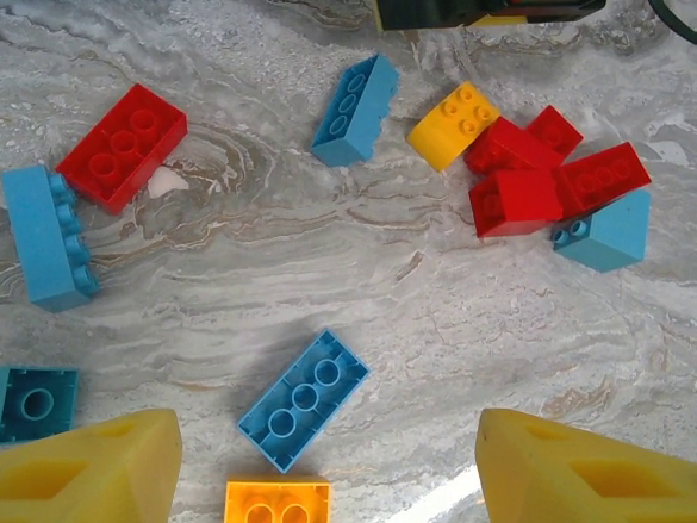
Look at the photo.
A crop window is centered on the blue lego at <296, 408>. To re-center it on the blue brick at <60, 281>, which way should it slide, left or right? Format: JSON -> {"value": "left"}
Printed on a clear overhead transparency and flipped over, which side of the light-blue brick at <605, 241> would the blue brick at <60, 281> show up on, left or right? Format: JSON -> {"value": "right"}
In a left-to-right scan of the image, is the light-blue brick at <605, 241> met before or after the midpoint? Format: JSON -> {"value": "after"}
